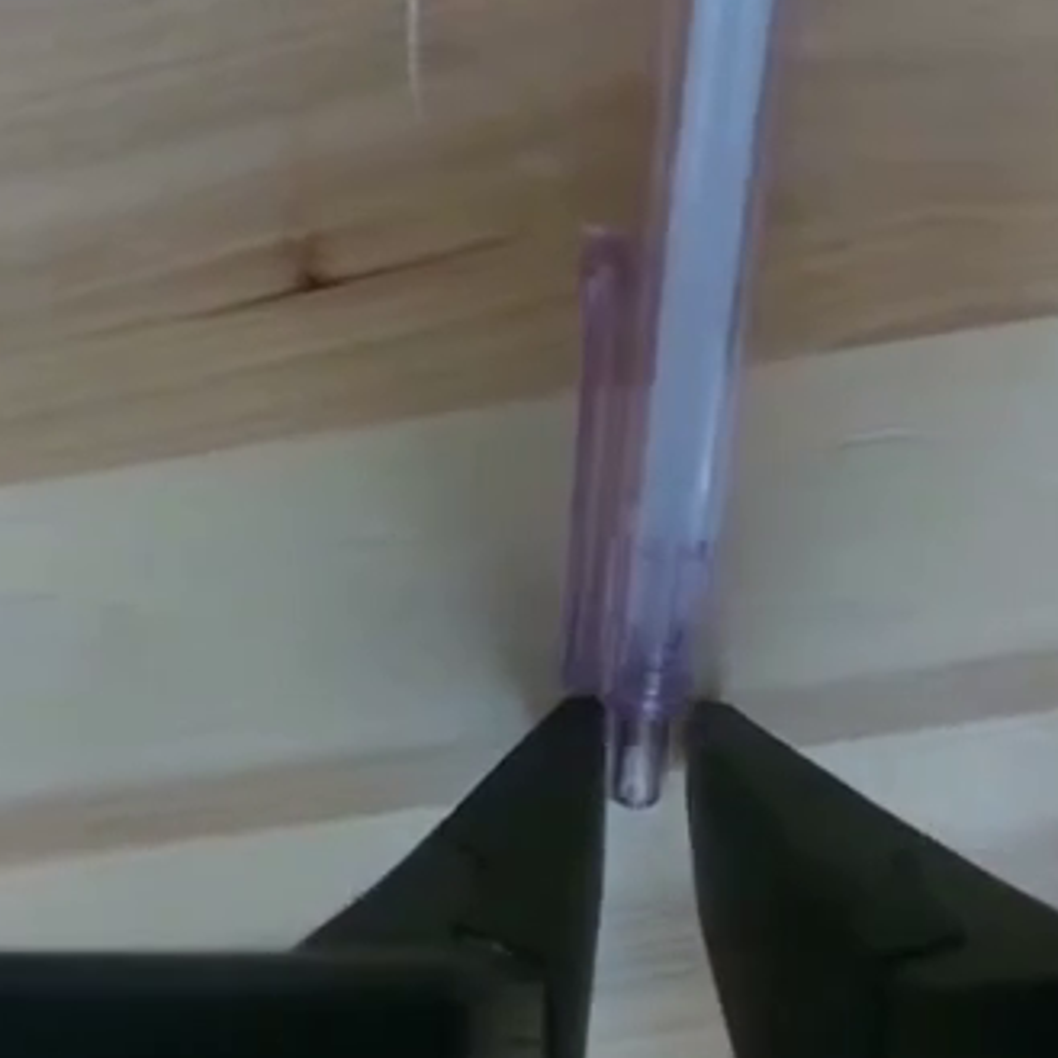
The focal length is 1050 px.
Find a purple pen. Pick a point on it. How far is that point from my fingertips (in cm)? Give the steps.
Where the fingertips would meet: at (646, 737), depth ≈ 10.9 cm
Purple pen: at (664, 284), depth ≈ 8.7 cm
Ahead = object depth - fingertip depth = 8.7 - 10.9 = -2.2 cm
Right of the fingertips ≈ -0.1 cm
Down from the fingertips ≈ -4.1 cm
Straight-line distance = √(ahead² + right² + down²) = √((-2.2)² + (-0.1)² + (-4.1)²) = 4.7 cm
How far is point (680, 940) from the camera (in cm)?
12.5
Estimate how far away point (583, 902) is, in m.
0.074
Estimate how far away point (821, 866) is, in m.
0.070
